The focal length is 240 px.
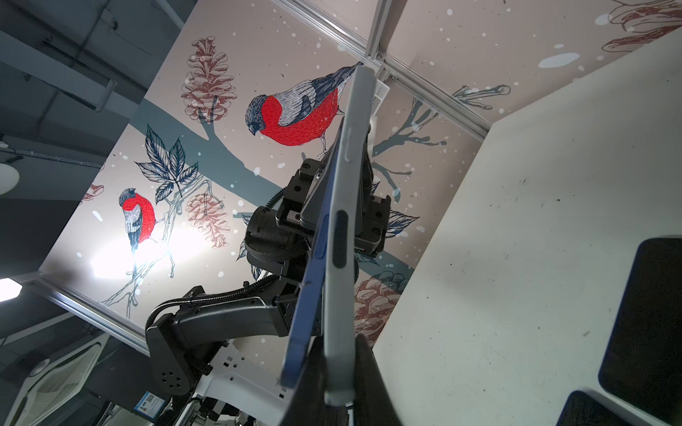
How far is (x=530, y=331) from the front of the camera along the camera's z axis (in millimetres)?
306

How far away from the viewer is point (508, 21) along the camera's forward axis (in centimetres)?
46.6

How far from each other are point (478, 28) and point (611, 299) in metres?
0.519

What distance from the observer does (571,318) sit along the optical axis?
0.272 meters

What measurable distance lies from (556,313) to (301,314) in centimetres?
35.1

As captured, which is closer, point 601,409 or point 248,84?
point 601,409

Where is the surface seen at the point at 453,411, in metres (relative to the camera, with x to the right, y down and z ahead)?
(0.164, 0.276, 0.347)

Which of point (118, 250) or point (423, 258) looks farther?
point (118, 250)

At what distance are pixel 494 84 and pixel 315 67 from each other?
1.626 feet

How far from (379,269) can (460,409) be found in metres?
0.422

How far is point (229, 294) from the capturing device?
343mm

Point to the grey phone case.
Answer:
(340, 302)

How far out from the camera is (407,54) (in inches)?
26.67

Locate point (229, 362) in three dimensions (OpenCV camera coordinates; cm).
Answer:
(-18.1, 23.7, 39.4)

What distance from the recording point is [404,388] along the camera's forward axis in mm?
466

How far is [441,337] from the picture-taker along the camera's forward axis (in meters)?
0.447

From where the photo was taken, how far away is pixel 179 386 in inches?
13.68
